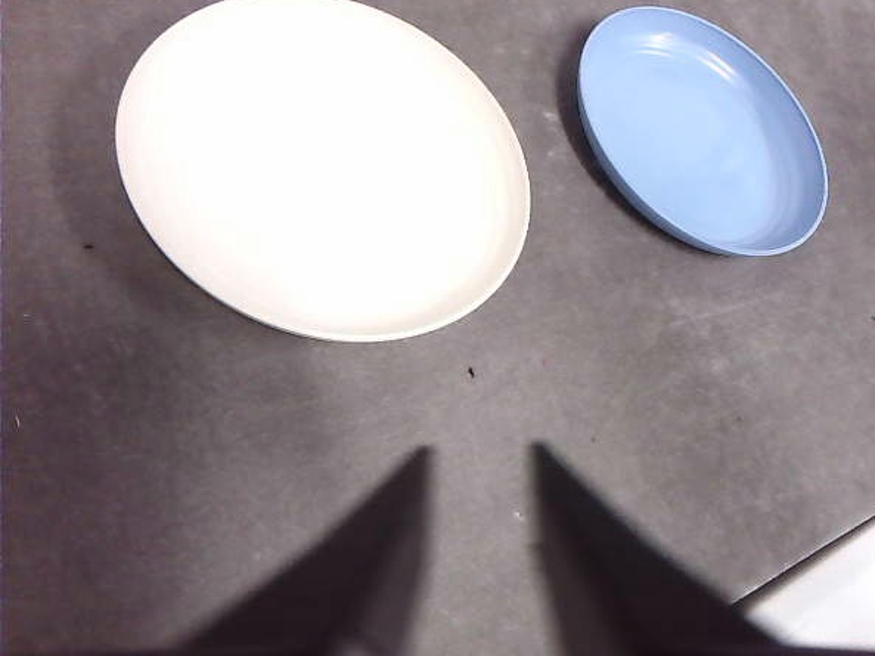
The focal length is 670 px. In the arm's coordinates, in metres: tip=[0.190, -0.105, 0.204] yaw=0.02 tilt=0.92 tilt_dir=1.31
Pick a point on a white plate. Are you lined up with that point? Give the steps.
White plate: pixel (317, 160)
Spot straight below the gripper: (332, 587)
Offset right in the image ≈ -0.032 m
Offset up in the image ≈ 0.205 m
Image right, in the arm's axes = (cos(yaw), sin(yaw)) = (cos(0.02), sin(0.02)) = (1.000, 0.020)
Image up, in the arm's axes = (-sin(yaw), cos(yaw)) = (-0.020, 1.000)
Move = offset right * image right + offset up * image up = -0.032 * (1.000, 0.020) + 0.205 * (-0.020, 1.000) = (-0.036, 0.204) m
Target = tip + move = (0.190, -0.105) + (-0.036, 0.204) = (0.154, 0.099) m
Distance to move = sqrt((-0.036)^2 + 0.204^2) = 0.207 m
Lined up (within 0.02 m)? 0.207 >= 0.02, so no
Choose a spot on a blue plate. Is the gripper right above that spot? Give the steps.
Blue plate: pixel (701, 123)
Spot straight below the gripper: (332, 587)
Offset right in the image ≈ 0.231 m
Offset up in the image ≈ 0.318 m
Image right, in the arm's axes = (cos(yaw), sin(yaw)) = (cos(0.02), sin(0.02)) = (1.000, 0.020)
Image up, in the arm's axes = (-sin(yaw), cos(yaw)) = (-0.020, 1.000)
Move = offset right * image right + offset up * image up = 0.231 * (1.000, 0.020) + 0.318 * (-0.020, 1.000) = (0.225, 0.323) m
Target = tip + move = (0.190, -0.105) + (0.225, 0.323) = (0.415, 0.218) m
Distance to move = sqrt(0.225^2 + 0.323^2) = 0.394 m
Lined up (within 0.02 m)? 0.394 >= 0.02, so no
